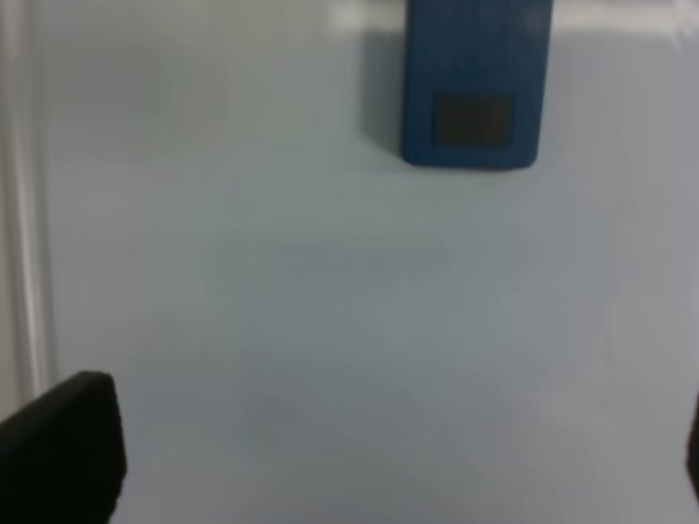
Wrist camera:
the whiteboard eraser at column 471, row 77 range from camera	27.3 centimeters
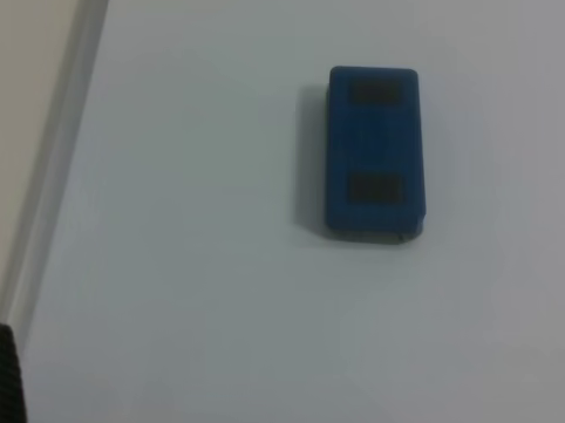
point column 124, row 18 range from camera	49.5 centimeters
